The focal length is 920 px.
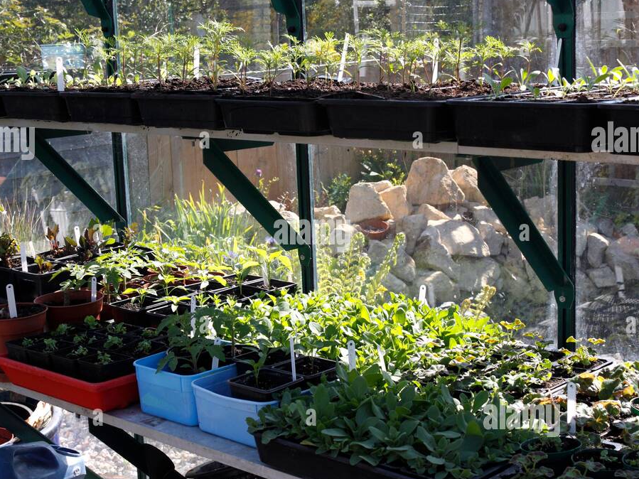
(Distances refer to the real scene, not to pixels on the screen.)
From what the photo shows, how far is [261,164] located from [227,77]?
47 cm

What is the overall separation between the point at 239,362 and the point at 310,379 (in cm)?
25

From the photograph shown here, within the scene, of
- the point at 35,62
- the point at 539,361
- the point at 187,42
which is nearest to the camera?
the point at 539,361

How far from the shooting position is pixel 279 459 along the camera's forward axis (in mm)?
2196

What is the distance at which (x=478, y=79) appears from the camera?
2.72 m

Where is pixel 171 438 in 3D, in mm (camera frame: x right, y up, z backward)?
(-397, -534, -2465)

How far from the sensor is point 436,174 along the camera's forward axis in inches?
131

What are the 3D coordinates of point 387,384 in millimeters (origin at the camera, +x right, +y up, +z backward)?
(173, -371, -2359)

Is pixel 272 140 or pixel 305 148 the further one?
pixel 305 148

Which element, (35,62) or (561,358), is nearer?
(561,358)

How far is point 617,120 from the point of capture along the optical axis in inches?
78.3

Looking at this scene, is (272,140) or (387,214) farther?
(387,214)

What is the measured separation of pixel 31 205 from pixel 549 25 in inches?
114

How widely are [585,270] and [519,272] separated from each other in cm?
29

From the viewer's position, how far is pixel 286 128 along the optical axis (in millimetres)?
2570

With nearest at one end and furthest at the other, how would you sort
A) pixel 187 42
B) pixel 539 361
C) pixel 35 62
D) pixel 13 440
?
pixel 539 361 → pixel 187 42 → pixel 13 440 → pixel 35 62

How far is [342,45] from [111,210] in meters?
1.40

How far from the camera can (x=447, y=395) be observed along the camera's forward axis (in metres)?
2.22

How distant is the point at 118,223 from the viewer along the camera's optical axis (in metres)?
4.17

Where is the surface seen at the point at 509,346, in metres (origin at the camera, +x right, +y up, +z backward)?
(0.53, -0.30, -2.59)

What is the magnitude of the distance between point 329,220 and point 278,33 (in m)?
0.74

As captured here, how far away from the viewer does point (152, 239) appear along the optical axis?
12.9 feet

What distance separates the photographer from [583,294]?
2.89 metres
